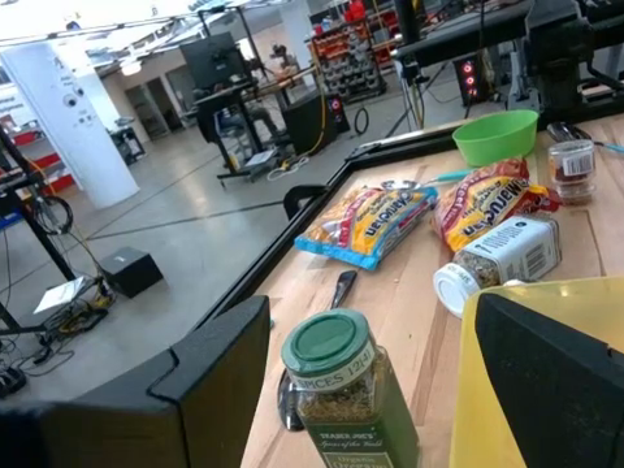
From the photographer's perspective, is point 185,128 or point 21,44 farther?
point 185,128

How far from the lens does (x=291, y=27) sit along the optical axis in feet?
16.675

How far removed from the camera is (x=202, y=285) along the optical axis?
9.372ft

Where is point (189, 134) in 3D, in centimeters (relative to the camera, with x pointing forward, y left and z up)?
(649.0, 185.4, 150.6)

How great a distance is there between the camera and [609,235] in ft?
1.169

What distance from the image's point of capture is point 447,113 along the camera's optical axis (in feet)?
12.642

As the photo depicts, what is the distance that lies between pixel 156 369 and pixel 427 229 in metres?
0.455

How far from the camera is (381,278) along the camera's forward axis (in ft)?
1.430

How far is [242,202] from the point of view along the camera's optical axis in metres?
4.183

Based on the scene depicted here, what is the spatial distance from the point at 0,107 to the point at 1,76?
343 millimetres

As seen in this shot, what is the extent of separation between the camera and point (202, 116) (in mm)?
4418

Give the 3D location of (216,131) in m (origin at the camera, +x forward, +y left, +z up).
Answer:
(4.620, 1.028, 1.103)

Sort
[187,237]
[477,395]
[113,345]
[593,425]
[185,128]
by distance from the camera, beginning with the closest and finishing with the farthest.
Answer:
1. [593,425]
2. [477,395]
3. [113,345]
4. [187,237]
5. [185,128]

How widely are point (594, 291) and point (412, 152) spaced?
0.559 m

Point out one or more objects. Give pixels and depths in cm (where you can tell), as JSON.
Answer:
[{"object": "green bowl", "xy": [497, 134]}, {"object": "spice jar", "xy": [334, 377], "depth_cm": 19.7}]

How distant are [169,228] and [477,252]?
13.974ft

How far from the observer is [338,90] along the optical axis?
5.277 metres

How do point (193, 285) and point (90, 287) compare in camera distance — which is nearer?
point (193, 285)
